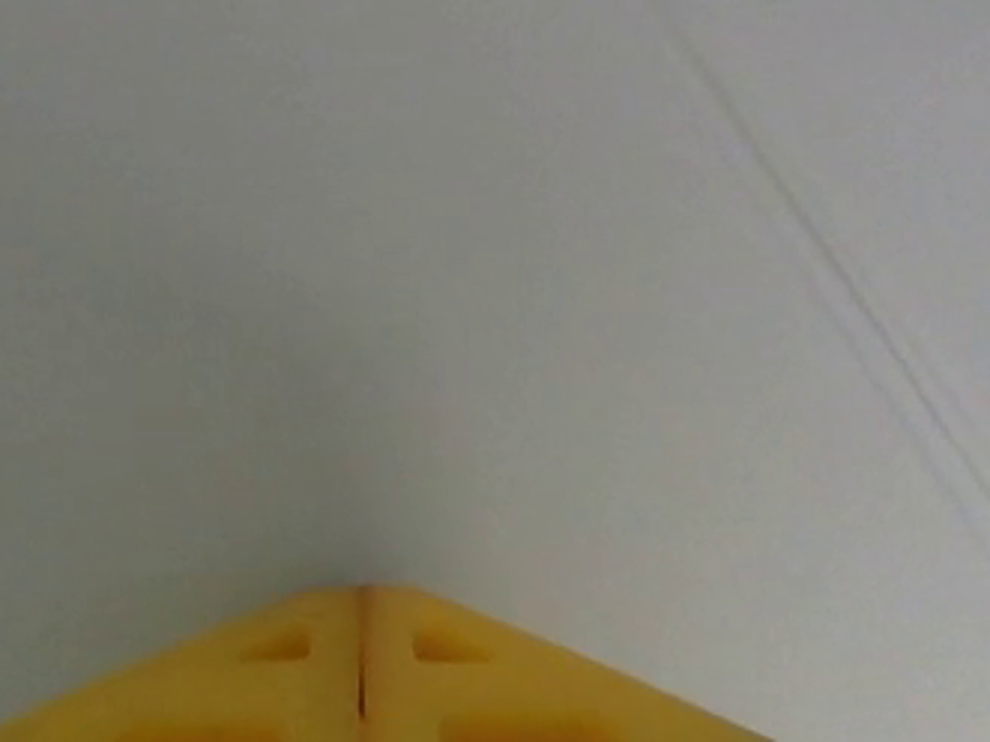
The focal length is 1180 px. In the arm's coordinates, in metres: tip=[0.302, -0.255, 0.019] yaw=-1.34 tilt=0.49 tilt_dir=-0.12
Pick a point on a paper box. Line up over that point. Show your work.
Paper box: pixel (267, 97)
Where the gripper would land: (349, 644)
Error right in the image ≈ -0.007 m
Error up in the image ≈ 0.045 m
Image right, in the arm's axes = (cos(yaw), sin(yaw)) = (cos(-1.34), sin(-1.34)) = (0.229, -0.973)
Image up, in the arm's axes = (-sin(yaw), cos(yaw)) = (0.973, 0.229)
Move = error right × image right + error up × image up = -0.007 × (0.229, -0.973) + 0.045 × (0.973, 0.229) = (0.042, 0.017) m
Target = tip + move = (0.302, -0.255) + (0.042, 0.017) = (0.344, -0.238) m
Length of the move = √(0.042² + 0.017²) = 0.045 m
Already lined up (within 0.02 m)? 0.045 ≥ 0.02, so no
